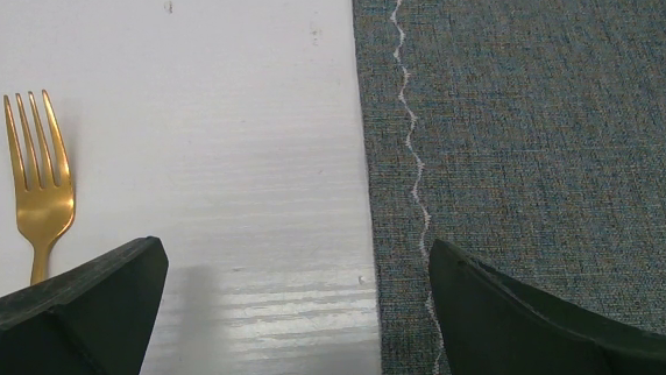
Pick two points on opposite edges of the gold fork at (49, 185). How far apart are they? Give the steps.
True span: about 2.3 cm
Opposite edges: (15, 189), (71, 183)
Span in pixels = sqrt((71 - 15)^2 + (189 - 183)^2) = 56 px
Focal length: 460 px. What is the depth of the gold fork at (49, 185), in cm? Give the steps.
Distance = focal length * true span / span in pixels = 460 * 2.3 / 56 = 18.9 cm
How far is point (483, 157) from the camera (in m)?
0.193
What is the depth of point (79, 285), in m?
0.099
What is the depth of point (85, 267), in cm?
11.2
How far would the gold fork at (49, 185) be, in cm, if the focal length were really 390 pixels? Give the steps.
Distance = focal length * true span / span in pixels = 390 * 2.3 / 56 = 16.0 cm
